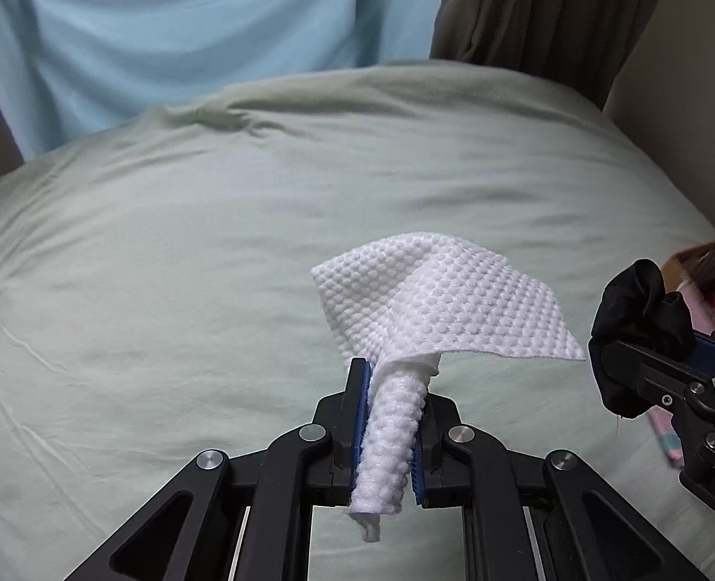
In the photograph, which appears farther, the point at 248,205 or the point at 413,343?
the point at 248,205

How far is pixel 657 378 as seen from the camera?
9.2 centimetres

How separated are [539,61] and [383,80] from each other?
0.47 metres

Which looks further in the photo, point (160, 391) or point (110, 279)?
point (110, 279)

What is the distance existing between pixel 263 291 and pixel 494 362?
0.19 m

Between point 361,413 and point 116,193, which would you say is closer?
point 361,413

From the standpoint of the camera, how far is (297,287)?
0.889ft

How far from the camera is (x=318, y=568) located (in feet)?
0.49

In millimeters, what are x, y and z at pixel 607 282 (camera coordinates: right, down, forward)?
(266, -9, 286)

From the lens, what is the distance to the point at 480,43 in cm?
51.2

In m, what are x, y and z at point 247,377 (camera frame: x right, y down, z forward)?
(-0.079, 0.061, 0.223)

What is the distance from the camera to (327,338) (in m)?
0.24

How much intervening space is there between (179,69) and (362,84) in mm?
482

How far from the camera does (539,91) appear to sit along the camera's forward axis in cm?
54.1

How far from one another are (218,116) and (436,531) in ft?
1.81

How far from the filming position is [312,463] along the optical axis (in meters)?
0.07

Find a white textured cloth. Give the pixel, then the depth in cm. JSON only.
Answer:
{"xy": [440, 300], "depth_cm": 10.3}

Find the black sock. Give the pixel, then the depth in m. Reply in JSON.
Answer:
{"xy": [636, 311], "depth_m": 0.114}

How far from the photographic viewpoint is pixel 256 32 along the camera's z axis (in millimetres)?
571
